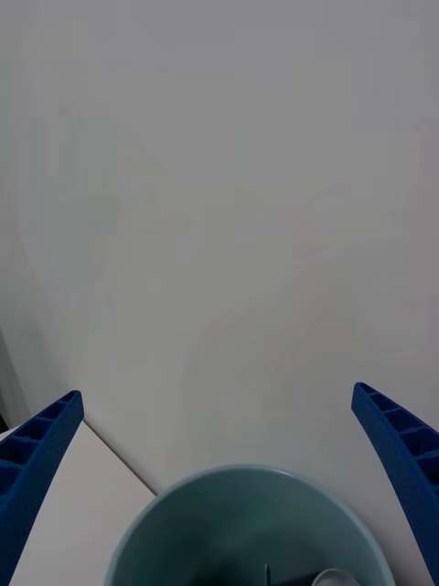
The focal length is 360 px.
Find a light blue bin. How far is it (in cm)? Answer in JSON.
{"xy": [229, 526], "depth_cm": 29.4}
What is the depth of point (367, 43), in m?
0.182
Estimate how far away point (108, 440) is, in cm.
65.2
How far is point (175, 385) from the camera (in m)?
0.414
